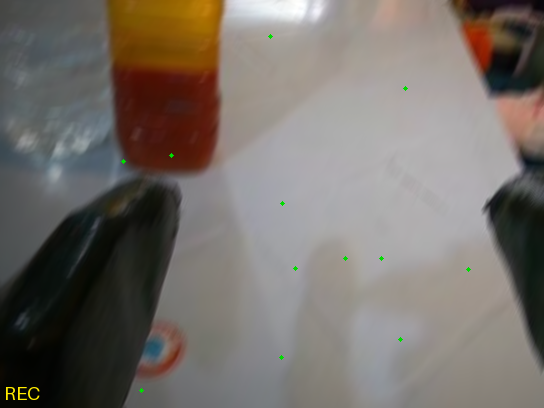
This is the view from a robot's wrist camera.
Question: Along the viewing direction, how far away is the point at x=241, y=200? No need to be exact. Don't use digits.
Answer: twenty-seven centimetres

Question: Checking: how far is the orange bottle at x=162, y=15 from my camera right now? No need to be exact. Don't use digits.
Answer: twenty-three centimetres

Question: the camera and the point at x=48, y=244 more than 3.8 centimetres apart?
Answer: yes

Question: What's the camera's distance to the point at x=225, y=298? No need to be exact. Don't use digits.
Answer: twenty-one centimetres

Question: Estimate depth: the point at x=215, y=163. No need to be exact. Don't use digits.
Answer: thirty centimetres

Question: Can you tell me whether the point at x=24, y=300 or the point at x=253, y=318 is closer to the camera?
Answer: the point at x=24, y=300

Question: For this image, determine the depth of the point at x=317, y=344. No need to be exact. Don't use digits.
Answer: twenty centimetres

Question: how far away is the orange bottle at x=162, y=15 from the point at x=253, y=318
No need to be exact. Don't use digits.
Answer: fourteen centimetres

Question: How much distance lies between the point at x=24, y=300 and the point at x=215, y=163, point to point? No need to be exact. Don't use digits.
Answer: twenty-four centimetres

